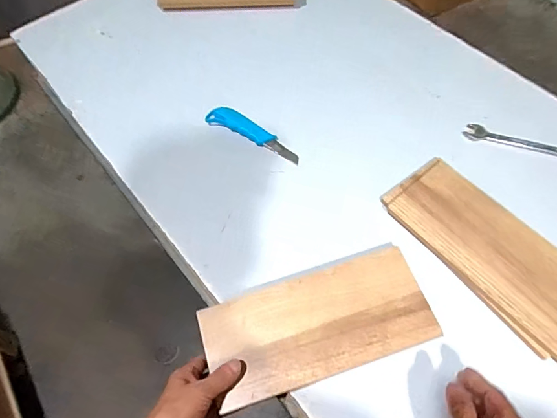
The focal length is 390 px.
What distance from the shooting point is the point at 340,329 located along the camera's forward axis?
20.10 inches

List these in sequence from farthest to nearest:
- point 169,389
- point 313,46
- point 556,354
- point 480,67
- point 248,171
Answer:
1. point 313,46
2. point 480,67
3. point 248,171
4. point 556,354
5. point 169,389

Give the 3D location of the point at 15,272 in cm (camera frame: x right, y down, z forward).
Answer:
(-100.5, 24.1, 149.0)

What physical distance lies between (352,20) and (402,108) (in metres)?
0.24

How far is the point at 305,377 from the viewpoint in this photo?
48.4cm

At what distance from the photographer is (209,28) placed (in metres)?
0.89

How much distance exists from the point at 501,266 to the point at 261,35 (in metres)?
0.67

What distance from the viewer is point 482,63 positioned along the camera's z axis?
742 millimetres

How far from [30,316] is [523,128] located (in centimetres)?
173.5

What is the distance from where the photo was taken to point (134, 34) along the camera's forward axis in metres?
0.86

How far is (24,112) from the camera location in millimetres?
1819

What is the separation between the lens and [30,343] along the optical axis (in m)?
1.51

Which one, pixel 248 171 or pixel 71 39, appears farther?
pixel 71 39

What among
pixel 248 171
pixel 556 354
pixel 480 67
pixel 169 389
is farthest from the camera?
pixel 480 67

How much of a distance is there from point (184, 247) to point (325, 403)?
29.9cm

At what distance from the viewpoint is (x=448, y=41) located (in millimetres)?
778

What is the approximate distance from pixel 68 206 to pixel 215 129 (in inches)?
49.76

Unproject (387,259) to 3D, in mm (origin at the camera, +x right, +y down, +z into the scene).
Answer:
(157, 72, 559)

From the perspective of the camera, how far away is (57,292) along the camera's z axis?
1.60 metres

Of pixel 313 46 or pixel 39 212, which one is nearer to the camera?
pixel 313 46

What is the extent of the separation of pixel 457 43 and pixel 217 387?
76.5 centimetres

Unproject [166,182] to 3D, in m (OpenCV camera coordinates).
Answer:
(-0.188, -0.044, 0.655)

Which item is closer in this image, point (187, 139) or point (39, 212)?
point (187, 139)
